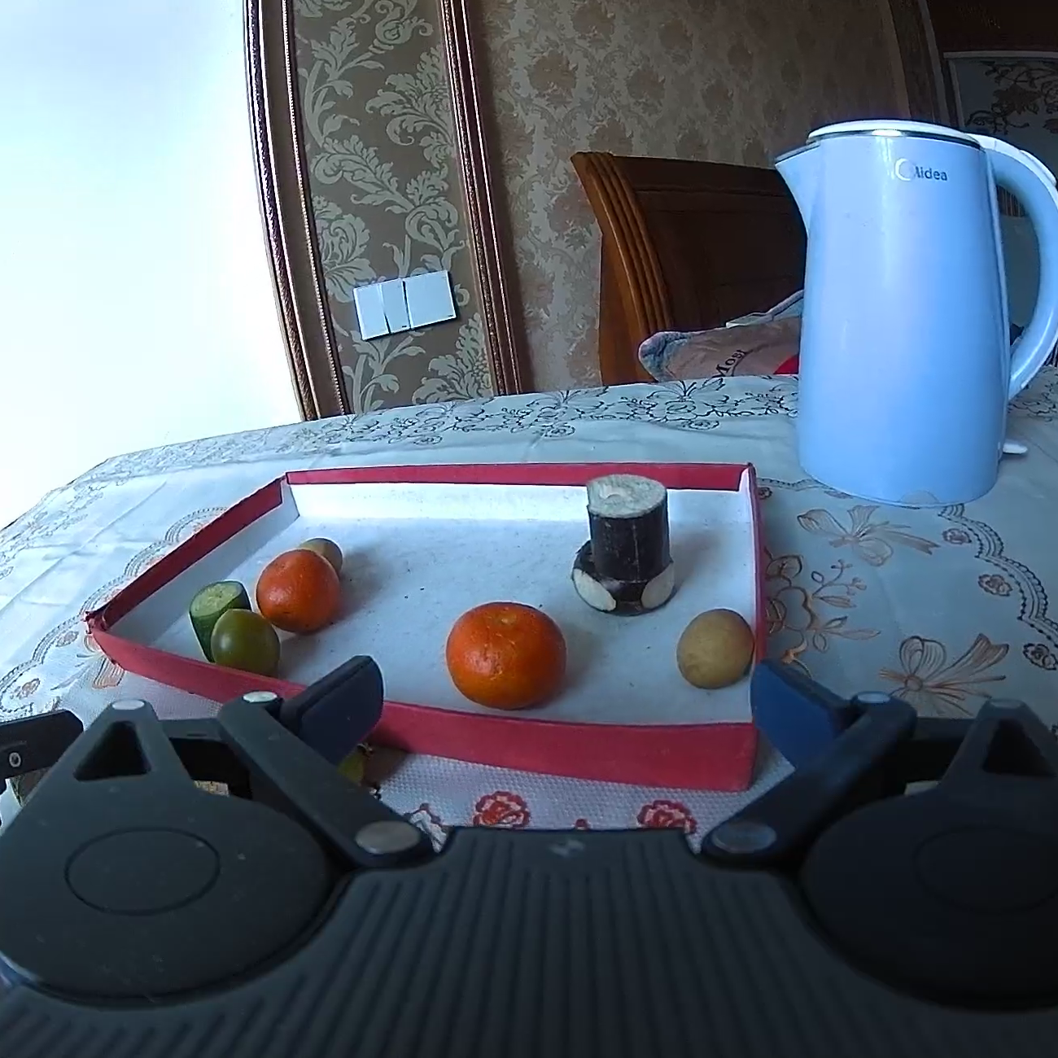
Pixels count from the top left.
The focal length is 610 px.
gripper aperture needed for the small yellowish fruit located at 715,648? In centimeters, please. roughly 2.9 centimeters
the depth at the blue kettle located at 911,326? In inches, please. roughly 11.7 inches
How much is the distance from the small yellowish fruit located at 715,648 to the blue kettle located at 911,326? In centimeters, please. roughly 23.0 centimeters
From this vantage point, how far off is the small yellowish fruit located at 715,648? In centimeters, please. roughly 20.9 centimeters
